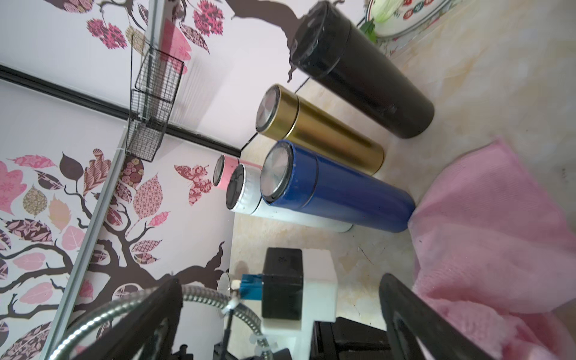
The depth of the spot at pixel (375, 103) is 25.2 cm.
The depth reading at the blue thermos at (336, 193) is 20.5 cm.
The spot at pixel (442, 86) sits 29.9 cm from the camera.
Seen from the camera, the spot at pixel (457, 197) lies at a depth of 25.3 cm.
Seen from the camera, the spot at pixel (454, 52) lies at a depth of 29.7 cm.
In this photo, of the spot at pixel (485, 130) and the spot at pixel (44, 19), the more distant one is the spot at pixel (44, 19).
